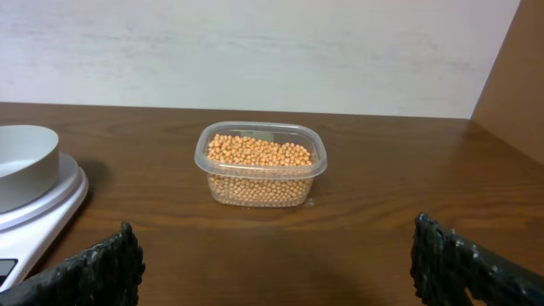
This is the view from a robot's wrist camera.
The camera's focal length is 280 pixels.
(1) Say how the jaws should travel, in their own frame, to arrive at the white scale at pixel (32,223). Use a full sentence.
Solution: In the gripper's own frame, the offset from the fingertips to the white scale at pixel (32,223) is 23.8cm to the left, 10.8cm down and 14.5cm forward.
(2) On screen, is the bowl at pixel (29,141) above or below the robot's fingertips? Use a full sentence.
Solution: The bowl at pixel (29,141) appears above the robot's fingertips in the frame.
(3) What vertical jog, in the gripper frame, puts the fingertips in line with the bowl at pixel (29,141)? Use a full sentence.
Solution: In gripper coordinates, the vertical correction needed to align with the bowl at pixel (29,141) is 5.1cm down.
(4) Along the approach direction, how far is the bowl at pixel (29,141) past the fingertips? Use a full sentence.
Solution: In the pointing direction, the distance still to close between the jaws and the bowl at pixel (29,141) is 22.3cm.
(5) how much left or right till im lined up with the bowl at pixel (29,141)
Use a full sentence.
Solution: The arm's lateral step to align the jaws with the bowl at pixel (29,141) is 28.4cm to the left.
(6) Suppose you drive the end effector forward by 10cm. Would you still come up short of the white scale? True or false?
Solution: true
